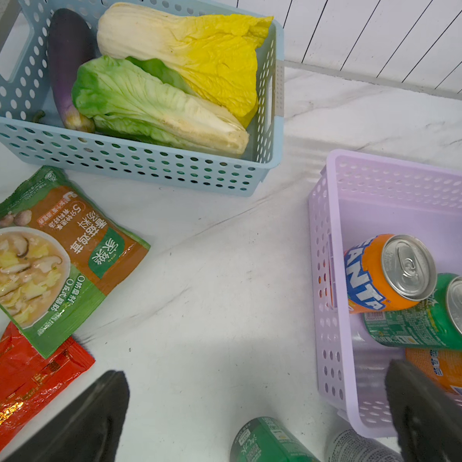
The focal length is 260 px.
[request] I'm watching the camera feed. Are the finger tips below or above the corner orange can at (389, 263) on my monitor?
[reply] The finger tips appear below the corner orange can at (389, 263) in the shot.
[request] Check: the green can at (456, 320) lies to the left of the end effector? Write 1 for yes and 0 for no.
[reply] 0
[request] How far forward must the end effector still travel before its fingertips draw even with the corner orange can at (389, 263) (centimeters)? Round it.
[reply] Estimated 12 cm.
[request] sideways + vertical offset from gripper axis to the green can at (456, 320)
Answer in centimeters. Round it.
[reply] It's 18 cm right and 7 cm down.
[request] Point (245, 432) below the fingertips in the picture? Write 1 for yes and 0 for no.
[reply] 1.
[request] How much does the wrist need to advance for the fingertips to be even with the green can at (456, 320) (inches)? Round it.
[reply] Still 4 in.
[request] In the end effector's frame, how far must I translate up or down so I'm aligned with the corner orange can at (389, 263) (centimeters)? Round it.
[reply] The gripper should go 3 cm down.
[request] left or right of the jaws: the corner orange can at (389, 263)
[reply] For the corner orange can at (389, 263), it's right.
